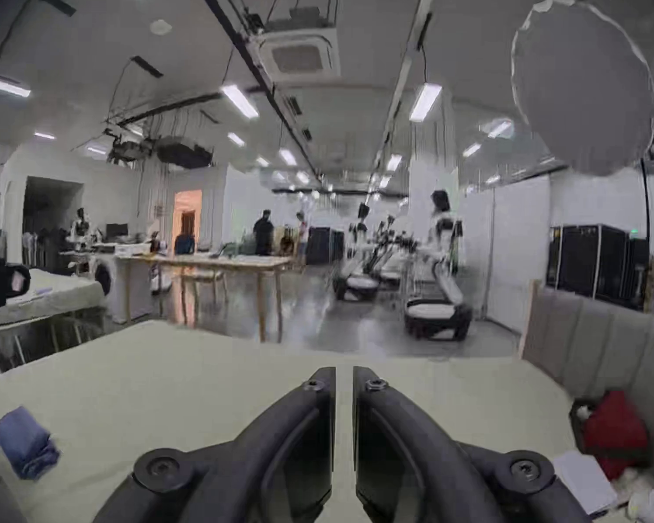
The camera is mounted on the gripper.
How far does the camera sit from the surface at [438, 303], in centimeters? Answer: Around 236.9 centimeters.
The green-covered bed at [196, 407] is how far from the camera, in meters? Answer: Looks like 0.572 meters.
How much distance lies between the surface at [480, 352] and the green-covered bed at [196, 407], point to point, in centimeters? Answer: Best guess: 227.0 centimeters.
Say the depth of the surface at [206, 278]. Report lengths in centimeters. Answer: Somewhere near 291.8 centimeters.
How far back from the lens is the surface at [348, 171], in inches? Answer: That's 337.0 inches.
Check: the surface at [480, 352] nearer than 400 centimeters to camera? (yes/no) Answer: yes
